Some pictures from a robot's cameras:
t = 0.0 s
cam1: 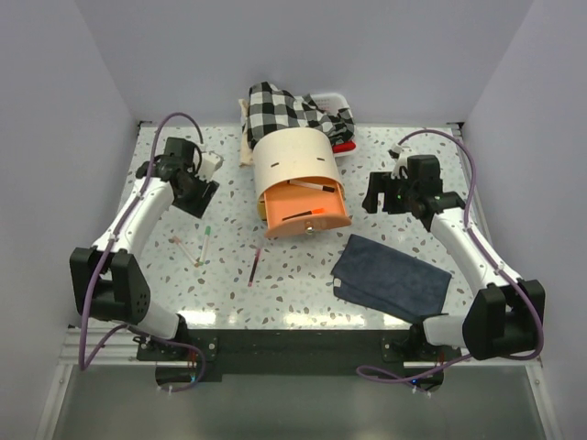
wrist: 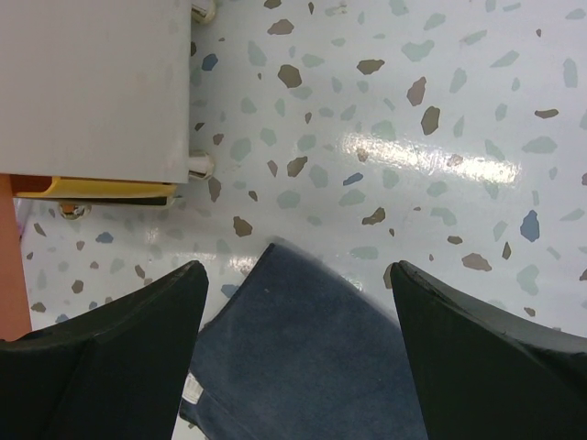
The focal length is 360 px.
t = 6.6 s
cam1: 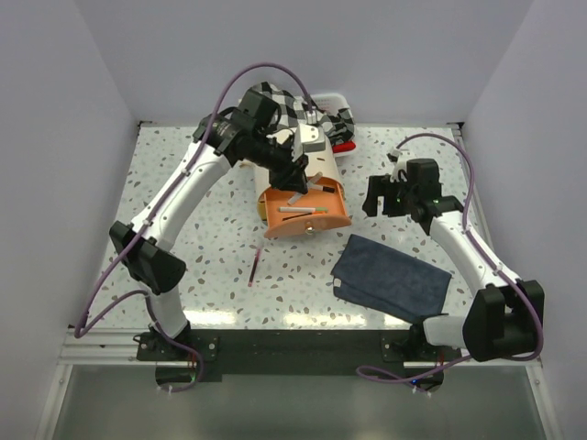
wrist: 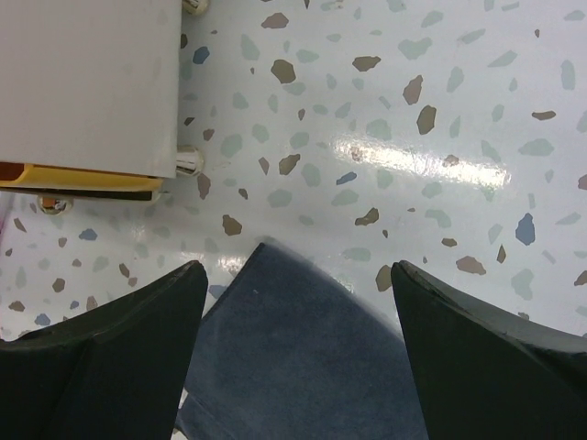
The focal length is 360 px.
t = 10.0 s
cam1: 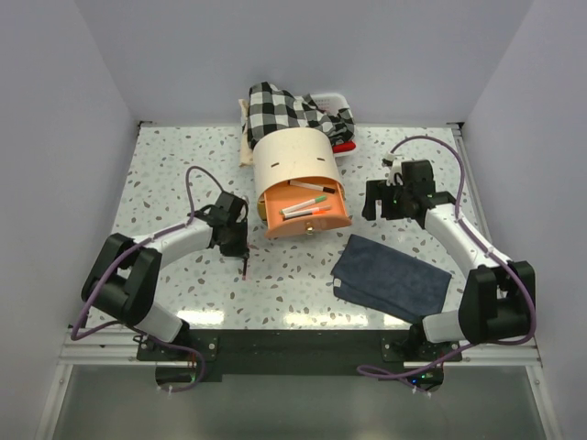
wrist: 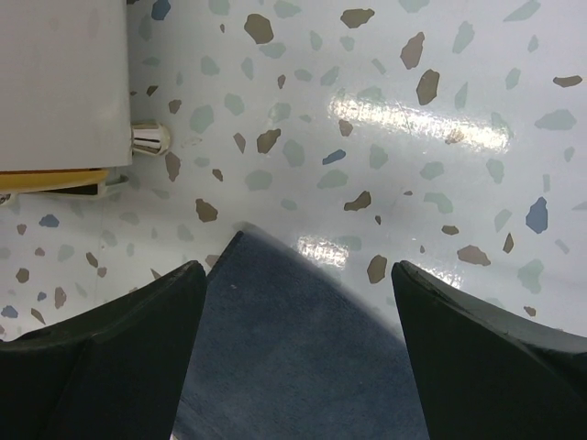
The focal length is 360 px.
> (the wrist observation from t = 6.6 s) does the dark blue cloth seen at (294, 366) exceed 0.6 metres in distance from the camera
No
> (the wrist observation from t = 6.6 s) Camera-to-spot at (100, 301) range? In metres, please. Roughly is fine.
0.33 metres
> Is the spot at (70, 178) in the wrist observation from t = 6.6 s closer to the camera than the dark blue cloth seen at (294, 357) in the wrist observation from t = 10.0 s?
Yes
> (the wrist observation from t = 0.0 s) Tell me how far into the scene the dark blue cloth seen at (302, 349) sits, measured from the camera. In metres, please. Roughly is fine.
0.29 metres
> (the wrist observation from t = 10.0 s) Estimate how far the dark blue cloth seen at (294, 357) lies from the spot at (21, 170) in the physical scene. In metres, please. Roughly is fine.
0.20 metres
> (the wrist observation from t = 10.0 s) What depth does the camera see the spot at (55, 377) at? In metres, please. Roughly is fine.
0.06 metres
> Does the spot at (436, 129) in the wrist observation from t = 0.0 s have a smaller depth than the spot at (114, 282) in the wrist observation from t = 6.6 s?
Yes
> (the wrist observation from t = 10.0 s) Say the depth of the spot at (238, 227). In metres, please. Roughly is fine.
0.26 metres
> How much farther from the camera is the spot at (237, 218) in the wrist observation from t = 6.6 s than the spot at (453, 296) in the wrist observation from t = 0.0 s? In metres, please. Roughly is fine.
0.19 metres
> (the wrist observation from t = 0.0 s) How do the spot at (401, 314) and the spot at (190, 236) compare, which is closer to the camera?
The spot at (401, 314)
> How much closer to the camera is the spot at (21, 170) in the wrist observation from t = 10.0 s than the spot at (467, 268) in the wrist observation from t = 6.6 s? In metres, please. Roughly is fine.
0.14 metres
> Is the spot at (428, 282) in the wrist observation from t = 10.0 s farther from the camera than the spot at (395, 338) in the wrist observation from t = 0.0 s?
No
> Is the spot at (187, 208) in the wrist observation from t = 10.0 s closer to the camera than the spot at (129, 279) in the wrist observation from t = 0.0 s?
Yes
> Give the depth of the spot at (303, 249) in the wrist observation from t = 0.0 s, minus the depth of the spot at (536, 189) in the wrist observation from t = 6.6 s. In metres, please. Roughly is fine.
0.05 metres
